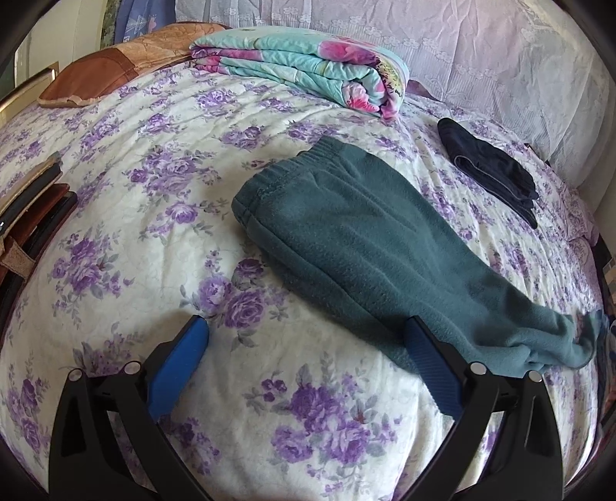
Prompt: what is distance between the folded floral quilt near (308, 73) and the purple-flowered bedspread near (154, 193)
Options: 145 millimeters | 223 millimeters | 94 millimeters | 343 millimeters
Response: 343 millimeters

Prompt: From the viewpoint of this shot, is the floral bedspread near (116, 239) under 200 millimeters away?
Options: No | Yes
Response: Yes

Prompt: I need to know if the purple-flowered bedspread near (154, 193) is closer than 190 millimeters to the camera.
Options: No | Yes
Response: Yes

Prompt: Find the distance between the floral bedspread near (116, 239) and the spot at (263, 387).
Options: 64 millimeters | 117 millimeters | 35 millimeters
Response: 117 millimeters

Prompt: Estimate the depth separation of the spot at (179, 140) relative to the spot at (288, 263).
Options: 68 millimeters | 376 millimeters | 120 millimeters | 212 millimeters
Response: 68 millimeters

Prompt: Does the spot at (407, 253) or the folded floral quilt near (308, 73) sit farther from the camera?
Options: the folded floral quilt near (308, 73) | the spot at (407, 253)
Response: the folded floral quilt near (308, 73)

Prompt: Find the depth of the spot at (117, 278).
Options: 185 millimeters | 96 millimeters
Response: 96 millimeters

